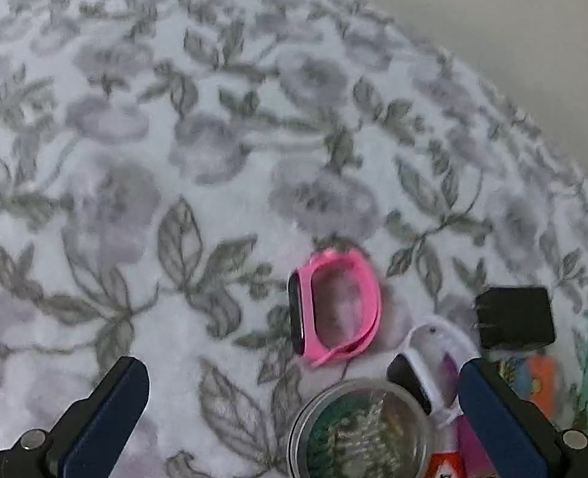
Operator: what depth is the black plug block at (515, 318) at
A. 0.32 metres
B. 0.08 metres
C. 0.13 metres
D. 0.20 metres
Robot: D
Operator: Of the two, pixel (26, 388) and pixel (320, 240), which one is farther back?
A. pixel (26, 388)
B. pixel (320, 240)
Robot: B
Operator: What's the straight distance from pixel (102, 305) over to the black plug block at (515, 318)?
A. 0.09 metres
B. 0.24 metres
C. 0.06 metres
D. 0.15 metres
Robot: B
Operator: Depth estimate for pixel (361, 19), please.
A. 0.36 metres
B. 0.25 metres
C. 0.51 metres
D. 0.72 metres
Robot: A
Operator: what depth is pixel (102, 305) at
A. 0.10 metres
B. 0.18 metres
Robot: B
